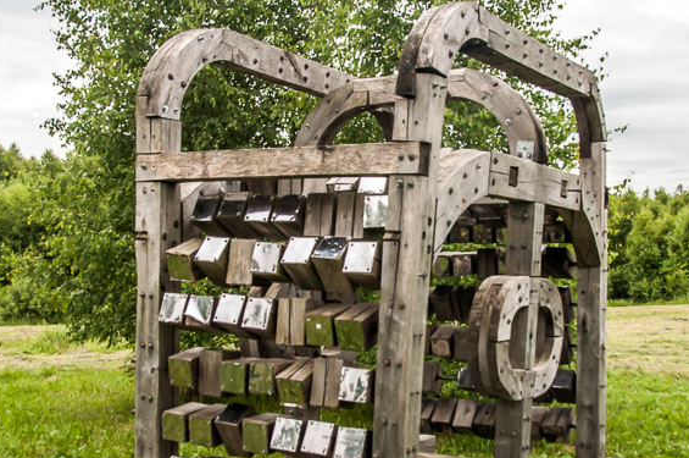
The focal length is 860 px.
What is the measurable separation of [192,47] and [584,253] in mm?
3200

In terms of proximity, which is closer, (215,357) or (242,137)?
(215,357)

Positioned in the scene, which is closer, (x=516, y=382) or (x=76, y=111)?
(x=516, y=382)

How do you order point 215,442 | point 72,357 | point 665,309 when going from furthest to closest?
point 665,309 > point 72,357 > point 215,442

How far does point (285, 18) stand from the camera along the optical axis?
10309mm

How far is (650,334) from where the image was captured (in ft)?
63.4

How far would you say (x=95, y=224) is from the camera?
9.55 m

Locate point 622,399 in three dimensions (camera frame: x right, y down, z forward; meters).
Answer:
(3.48, 2.13, 10.54)

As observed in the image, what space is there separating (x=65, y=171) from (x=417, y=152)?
7204 millimetres

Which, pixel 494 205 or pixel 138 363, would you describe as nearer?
pixel 138 363

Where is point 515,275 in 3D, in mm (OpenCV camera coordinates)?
(1068, 290, 5344)

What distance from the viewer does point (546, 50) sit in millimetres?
5485

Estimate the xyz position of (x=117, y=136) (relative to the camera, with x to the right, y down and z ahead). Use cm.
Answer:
(-239, -97, 935)

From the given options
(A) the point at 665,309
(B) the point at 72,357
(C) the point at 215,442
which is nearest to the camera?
(C) the point at 215,442

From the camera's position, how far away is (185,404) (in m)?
4.77

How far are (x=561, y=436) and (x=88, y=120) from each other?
6.17 m

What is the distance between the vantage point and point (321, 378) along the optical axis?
169 inches

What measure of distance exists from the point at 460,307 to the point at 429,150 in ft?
6.77

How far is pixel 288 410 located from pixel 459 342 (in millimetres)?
1444

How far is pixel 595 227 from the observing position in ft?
20.4

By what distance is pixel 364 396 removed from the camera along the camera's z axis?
164 inches

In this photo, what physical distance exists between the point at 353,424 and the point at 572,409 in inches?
141

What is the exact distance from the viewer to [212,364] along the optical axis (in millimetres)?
4569
